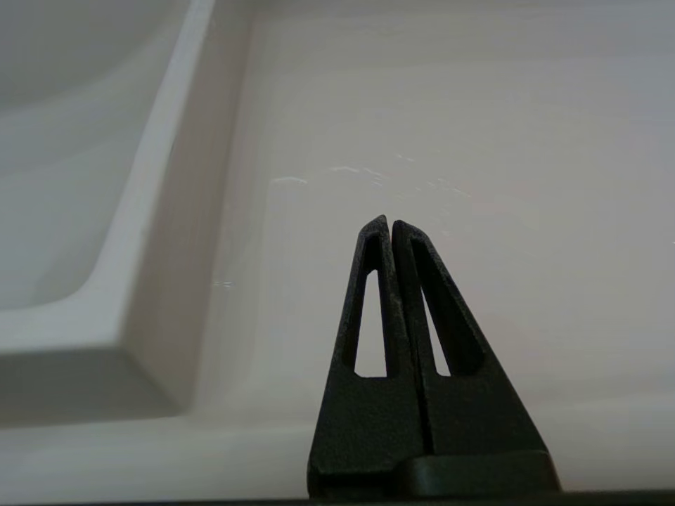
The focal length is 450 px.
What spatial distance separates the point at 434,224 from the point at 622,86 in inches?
6.94

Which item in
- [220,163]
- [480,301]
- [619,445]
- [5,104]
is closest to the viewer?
[619,445]

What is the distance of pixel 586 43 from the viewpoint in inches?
12.59

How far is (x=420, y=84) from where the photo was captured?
12.00 inches

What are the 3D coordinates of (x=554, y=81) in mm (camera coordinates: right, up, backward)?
(146, 115, -297)

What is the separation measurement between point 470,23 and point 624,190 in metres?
0.187

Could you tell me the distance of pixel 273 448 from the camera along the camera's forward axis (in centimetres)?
17.9

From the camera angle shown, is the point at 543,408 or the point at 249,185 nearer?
the point at 543,408

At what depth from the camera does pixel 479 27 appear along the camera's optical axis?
0.342m

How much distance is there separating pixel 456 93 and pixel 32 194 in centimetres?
29.8

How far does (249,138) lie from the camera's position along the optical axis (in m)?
0.287

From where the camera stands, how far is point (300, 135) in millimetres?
284

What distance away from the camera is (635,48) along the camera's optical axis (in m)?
0.312

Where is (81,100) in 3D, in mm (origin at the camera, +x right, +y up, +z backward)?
(-211, 126, -385)

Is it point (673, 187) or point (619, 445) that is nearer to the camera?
point (619, 445)

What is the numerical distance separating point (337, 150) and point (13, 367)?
189 millimetres

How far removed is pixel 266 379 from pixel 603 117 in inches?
9.93

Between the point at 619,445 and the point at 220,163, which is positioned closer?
the point at 619,445

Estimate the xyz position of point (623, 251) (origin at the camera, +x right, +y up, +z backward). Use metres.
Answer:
(0.142, 0.001, -0.217)

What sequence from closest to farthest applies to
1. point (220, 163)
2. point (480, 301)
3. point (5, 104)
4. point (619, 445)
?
point (619, 445), point (480, 301), point (220, 163), point (5, 104)

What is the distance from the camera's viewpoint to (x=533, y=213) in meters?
0.235

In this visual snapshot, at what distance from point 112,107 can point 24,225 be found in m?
0.118

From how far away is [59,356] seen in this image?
15.0cm
